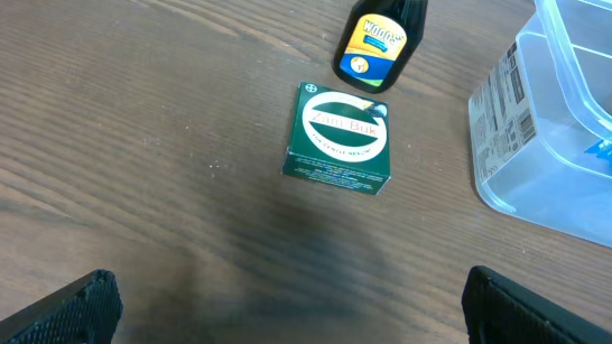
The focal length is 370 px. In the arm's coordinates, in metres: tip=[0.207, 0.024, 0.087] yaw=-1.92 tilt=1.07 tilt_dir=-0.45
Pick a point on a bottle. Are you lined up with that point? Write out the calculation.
Bottle: at (383, 30)
Going straight down, the gripper lands at: (238, 343)
Offset right in the picture ≈ 0.078 m
Offset up in the picture ≈ 0.187 m
Picture right, in the arm's axes = (cos(yaw), sin(yaw)) = (cos(-1.92), sin(-1.92)) = (-0.342, -0.940)
Picture up, in the arm's axes = (-sin(yaw), cos(yaw)) = (0.940, -0.342)
Move = offset right × picture right + offset up × picture up = 0.078 × (-0.342, -0.940) + 0.187 × (0.940, -0.342) = (0.149, -0.137) m
Goal = tip + move = (0.207, 0.024) + (0.149, -0.137) = (0.356, -0.113) m
Length of the move = √(0.149² + (-0.137)²) = 0.202 m
Lined up (within 0.02 m)? 0.202 ≥ 0.02, so no
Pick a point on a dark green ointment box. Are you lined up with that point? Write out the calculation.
Dark green ointment box: at (339, 148)
Going straight down, the gripper lands at: (238, 343)
Offset right in the picture ≈ 0.051 m
Offset up in the picture ≈ 0.107 m
Picture right, in the arm's axes = (cos(yaw), sin(yaw)) = (cos(-1.92), sin(-1.92)) = (-0.342, -0.940)
Picture up, in the arm's axes = (-sin(yaw), cos(yaw)) = (0.940, -0.342)
Move = offset right × picture right + offset up × picture up = 0.051 × (-0.342, -0.940) + 0.107 × (0.940, -0.342) = (0.083, -0.085) m
Goal = tip + move = (0.207, 0.024) + (0.083, -0.085) = (0.290, -0.061) m
Length of the move = √(0.083² + (-0.085)²) = 0.119 m
Lined up (within 0.02 m)? 0.119 ≥ 0.02, so no
